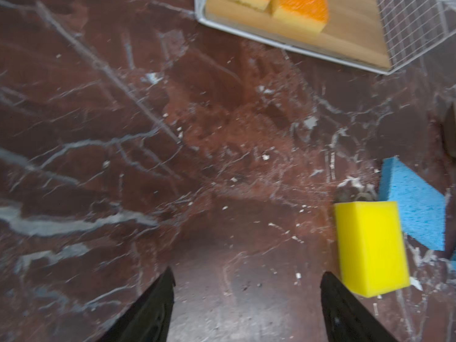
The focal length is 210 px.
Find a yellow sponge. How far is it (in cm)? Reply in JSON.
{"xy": [371, 248], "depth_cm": 21.0}
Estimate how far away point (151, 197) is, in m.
0.164
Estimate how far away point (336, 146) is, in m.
0.259
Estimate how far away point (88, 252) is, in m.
0.142
